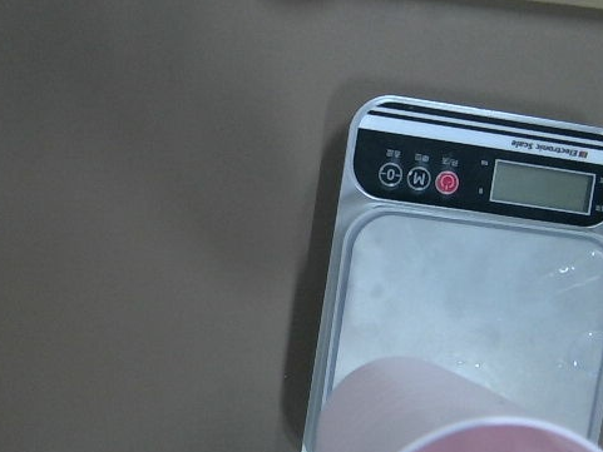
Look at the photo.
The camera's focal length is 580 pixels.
The camera sees the spot at pixel (209, 214) at a depth of 11.9 in.
The real-world distance between the spot at pixel (99, 388) and the spot at pixel (548, 25) is approximately 12.1 in.
The distance of the spot at pixel (273, 135) from the spot at pixel (408, 283) is about 4.0 in.
Judging by eye, the spot at pixel (408, 283) is 10.9 in from the camera.
In camera coordinates, the spot at pixel (99, 388) has a depth of 12.0 in.
The distance from the camera to the spot at pixel (548, 25) comes out to 12.3 in.
Relative to the camera, the spot at pixel (273, 135) sits at a depth of 11.9 in.
Relative to the camera, the spot at pixel (365, 143) sits at a depth of 11.2 in.
